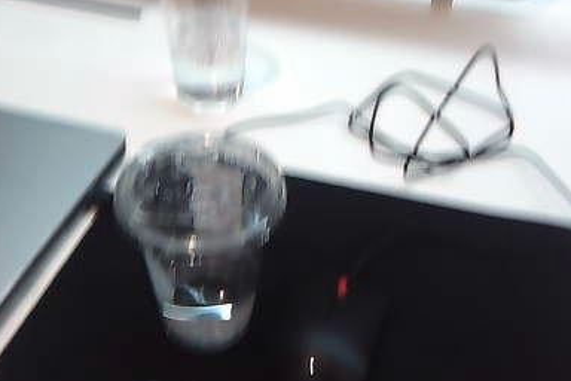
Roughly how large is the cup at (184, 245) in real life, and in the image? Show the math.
True size ~ 11.6 cm
Edges: (162, 318), (219, 135)
Apparent size = sqrt((219 - 162)**2 + (318 - 135)**2) = 192 px
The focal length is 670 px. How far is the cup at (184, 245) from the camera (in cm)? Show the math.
Distance from the camera = focal length * true size / apparent size = 670 * 11.6 / 192 = 40.5 cm
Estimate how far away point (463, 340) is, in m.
0.42
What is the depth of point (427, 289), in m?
0.45
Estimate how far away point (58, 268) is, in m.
0.47
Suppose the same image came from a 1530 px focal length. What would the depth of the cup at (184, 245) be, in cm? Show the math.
Distance from the camera = focal length * true size / apparent size = 1530 * 11.6 / 192 = 92.4 cm
